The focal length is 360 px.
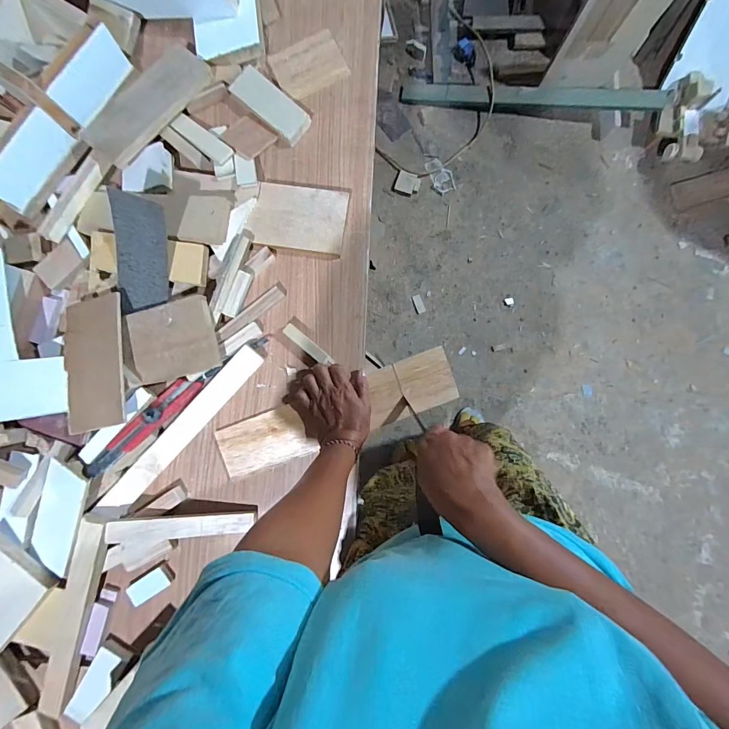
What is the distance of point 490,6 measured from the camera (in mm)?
1260

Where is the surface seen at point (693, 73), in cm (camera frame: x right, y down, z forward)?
(105.6, -93.4, 116.9)

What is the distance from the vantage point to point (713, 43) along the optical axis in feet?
3.71

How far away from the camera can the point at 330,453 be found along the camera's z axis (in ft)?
1.37

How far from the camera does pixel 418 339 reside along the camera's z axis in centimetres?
126.5

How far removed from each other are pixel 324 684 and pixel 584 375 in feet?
4.29

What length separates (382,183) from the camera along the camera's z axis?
127.3cm

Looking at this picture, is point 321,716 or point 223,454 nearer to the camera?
point 321,716

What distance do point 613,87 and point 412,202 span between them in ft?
2.47

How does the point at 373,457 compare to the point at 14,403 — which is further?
the point at 373,457

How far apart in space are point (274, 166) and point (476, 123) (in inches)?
42.41

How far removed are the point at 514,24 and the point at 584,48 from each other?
0.33 meters

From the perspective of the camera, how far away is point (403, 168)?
1.29 m

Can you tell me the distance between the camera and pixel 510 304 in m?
1.25

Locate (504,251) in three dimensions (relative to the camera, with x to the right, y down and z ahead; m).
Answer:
(0.487, -0.393, 1.268)

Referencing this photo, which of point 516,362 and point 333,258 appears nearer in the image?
point 333,258

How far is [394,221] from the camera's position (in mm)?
1271

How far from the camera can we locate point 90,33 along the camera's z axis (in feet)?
1.51

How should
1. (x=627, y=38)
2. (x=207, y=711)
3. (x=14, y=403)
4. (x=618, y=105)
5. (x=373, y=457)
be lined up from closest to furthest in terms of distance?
(x=207, y=711) < (x=14, y=403) < (x=373, y=457) < (x=627, y=38) < (x=618, y=105)

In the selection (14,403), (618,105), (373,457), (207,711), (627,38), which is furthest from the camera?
(618,105)

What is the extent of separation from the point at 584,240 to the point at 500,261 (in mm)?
300

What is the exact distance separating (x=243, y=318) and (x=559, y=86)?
1369 millimetres

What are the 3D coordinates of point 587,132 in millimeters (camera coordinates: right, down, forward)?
(776, -805, 1265)
